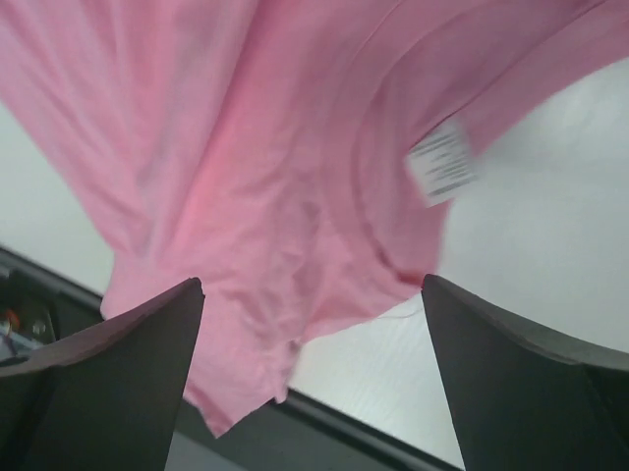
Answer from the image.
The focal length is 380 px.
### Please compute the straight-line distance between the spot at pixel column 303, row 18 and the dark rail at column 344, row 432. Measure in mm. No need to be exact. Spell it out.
Three hundred twenty-one millimetres.

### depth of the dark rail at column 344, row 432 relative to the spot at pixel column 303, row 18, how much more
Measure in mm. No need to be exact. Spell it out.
One hundred fifty millimetres.

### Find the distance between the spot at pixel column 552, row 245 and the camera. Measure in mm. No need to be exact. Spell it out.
One hundred ninety-eight millimetres.

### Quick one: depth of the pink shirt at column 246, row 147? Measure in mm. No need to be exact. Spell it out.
Two hundred thirty-five millimetres.

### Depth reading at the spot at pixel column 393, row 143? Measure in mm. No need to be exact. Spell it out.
Two hundred two millimetres.

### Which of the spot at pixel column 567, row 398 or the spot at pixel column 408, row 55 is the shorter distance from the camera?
The spot at pixel column 567, row 398.

